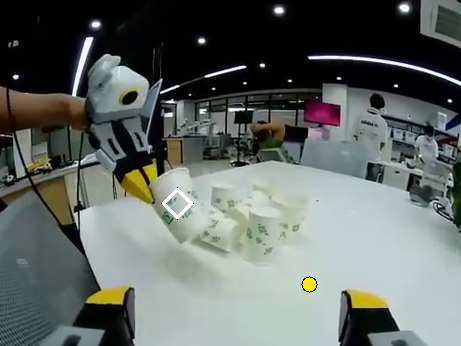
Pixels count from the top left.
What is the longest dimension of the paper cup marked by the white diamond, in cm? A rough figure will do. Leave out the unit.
9
